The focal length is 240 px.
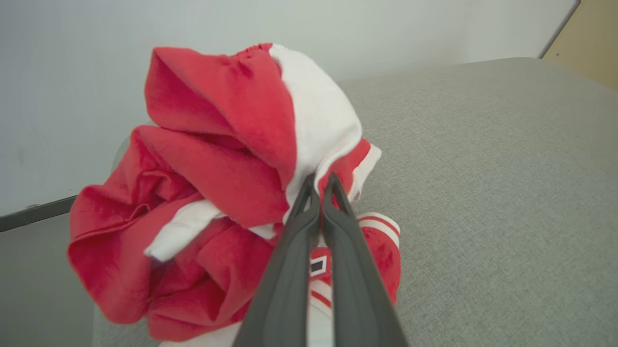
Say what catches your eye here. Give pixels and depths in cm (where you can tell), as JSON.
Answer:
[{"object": "grey seat", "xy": [483, 193], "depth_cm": 23.8}, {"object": "clothing", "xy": [202, 193]}]

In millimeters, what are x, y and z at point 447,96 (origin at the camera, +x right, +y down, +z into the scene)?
(212, -115, 364)

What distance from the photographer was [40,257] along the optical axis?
0.45 m

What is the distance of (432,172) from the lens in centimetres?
25.5

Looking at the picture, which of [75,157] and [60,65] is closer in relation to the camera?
[60,65]

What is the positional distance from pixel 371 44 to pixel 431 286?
566 mm

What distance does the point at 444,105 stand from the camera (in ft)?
1.14

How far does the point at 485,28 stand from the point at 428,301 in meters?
0.80

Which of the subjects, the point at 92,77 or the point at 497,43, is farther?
the point at 497,43

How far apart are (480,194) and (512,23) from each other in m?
0.74

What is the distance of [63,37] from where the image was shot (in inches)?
14.24

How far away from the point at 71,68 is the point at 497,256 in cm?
65.2

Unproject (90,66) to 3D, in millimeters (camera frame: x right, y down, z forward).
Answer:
(-387, -188, 409)

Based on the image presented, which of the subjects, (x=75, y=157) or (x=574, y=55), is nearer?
(x=75, y=157)

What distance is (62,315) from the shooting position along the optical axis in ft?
1.29

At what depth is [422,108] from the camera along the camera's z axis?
0.34 meters

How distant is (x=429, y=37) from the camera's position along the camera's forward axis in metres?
0.62

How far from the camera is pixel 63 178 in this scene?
22.11 inches
